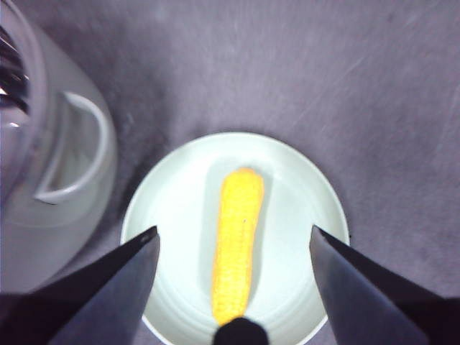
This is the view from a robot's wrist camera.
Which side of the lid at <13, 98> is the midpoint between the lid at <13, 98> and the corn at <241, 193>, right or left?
Right
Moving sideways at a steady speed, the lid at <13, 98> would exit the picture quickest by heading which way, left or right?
Left
